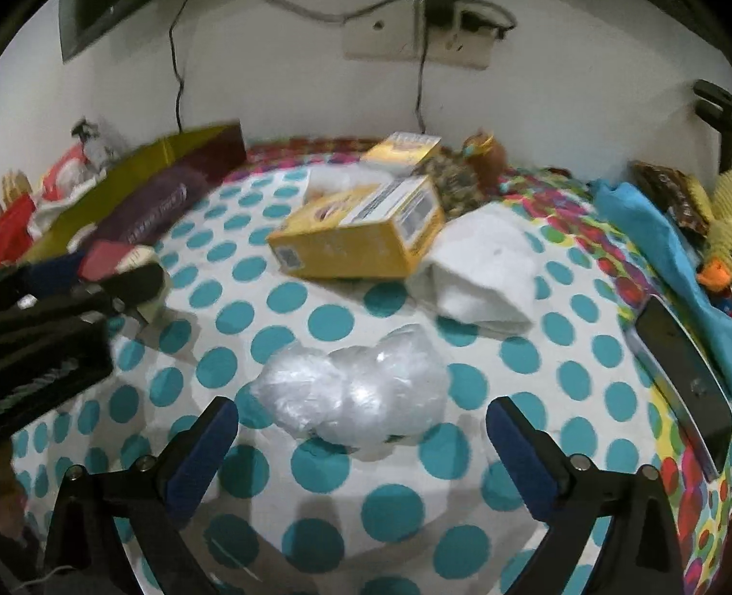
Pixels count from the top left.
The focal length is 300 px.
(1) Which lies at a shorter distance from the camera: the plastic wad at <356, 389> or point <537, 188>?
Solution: It's the plastic wad at <356, 389>.
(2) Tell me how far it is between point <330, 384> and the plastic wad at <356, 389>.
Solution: It comes to 0.009 m.
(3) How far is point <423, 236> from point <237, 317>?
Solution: My estimate is 0.110 m.
